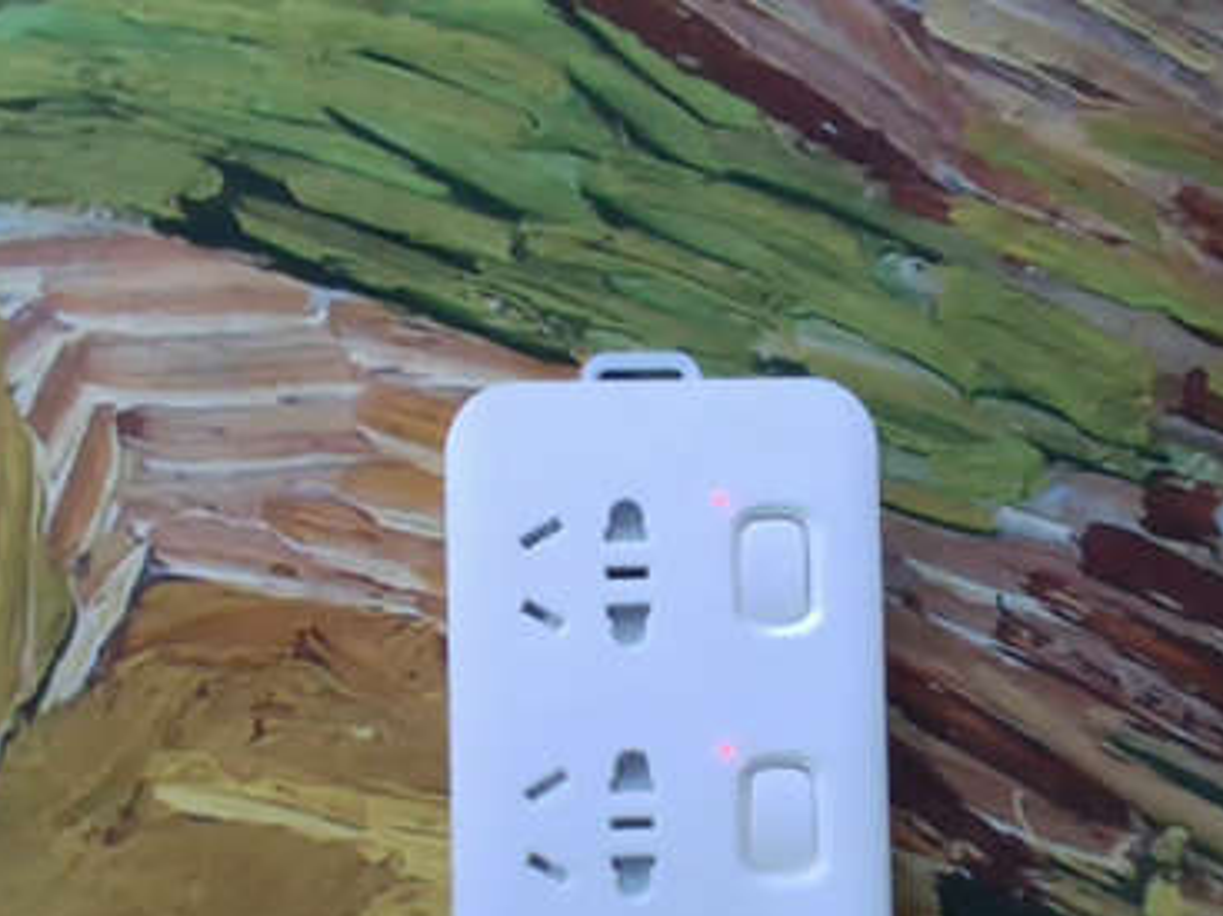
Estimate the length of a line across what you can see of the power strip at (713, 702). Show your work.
Actual size ≈ 7.2 cm
Edges: (452, 707), (882, 699)
Apparent size = √((882 - 452)² + (707 - 699)²) = 430 px
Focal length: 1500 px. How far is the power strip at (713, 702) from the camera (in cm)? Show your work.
Distance from the camera = focal length × actual size / apparent size = 1500 × 7.2 / 430 = 25.1 cm
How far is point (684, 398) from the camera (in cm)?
25.1
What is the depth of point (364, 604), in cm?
27.4
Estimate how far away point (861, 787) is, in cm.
25.2
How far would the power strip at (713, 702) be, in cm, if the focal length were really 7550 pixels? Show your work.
Distance from the camera = focal length × actual size / apparent size = 7550 × 7.2 / 430 = 126.4 cm
